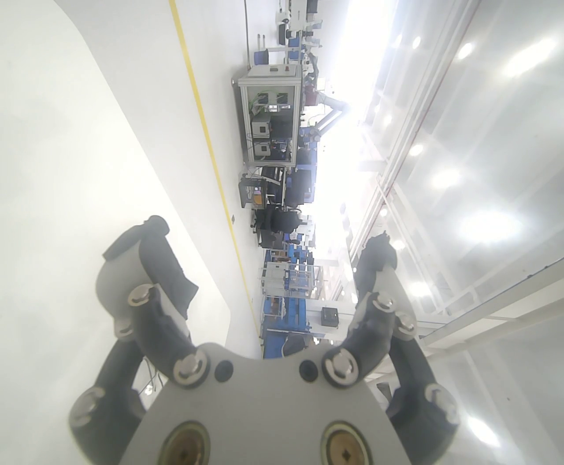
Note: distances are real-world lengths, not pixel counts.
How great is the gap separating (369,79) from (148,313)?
25.511 ft

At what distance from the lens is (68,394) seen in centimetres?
27.3

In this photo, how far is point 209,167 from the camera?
2064 millimetres

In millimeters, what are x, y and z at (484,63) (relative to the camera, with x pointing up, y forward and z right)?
(2880, 3372, 3650)

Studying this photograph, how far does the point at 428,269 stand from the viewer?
4.52m

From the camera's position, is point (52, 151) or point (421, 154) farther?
point (421, 154)

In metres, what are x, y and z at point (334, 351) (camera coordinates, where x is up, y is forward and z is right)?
(-0.041, 0.068, 0.022)

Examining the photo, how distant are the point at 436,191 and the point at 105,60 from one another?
18.199 feet

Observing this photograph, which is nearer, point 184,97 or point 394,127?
point 184,97

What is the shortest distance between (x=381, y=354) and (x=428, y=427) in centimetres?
2.2

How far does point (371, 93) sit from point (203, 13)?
19.762 ft

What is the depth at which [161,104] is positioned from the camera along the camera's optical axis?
1314 millimetres

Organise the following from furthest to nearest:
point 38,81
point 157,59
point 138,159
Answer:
point 157,59, point 138,159, point 38,81

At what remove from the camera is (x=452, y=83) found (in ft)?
13.20

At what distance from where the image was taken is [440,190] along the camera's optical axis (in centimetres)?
418.6

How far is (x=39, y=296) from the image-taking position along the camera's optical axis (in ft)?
0.81

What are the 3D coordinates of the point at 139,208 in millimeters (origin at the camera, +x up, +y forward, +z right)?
(46, 397, -266)

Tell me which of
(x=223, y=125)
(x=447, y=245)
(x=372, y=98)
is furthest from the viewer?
(x=372, y=98)

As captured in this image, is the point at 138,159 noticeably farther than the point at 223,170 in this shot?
No

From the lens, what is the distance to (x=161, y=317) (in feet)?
0.25

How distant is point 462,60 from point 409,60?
60.20 inches

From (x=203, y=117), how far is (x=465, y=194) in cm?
458.4

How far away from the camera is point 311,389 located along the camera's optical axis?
0.06 m
